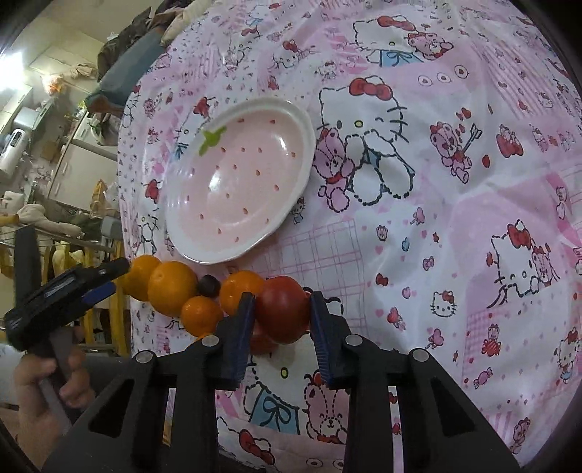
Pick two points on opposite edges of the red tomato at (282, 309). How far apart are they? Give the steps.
Actual span ≈ 3.8 cm
Edge pixels: (282, 275), (282, 343)
Apparent span = 343 - 275 = 68 px
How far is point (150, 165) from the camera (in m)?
0.323
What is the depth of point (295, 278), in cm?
17.6
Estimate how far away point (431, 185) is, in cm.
13.4
